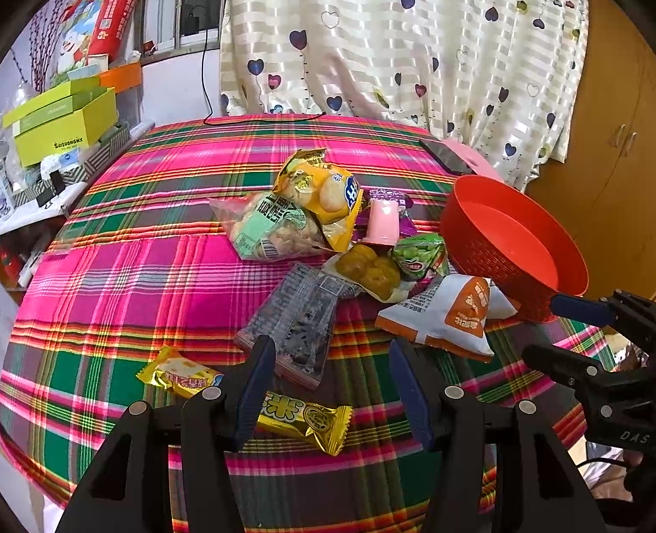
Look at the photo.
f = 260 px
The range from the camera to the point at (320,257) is 24.0 cm.
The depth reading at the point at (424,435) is 6.7 cm.
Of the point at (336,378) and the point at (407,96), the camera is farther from the point at (407,96).
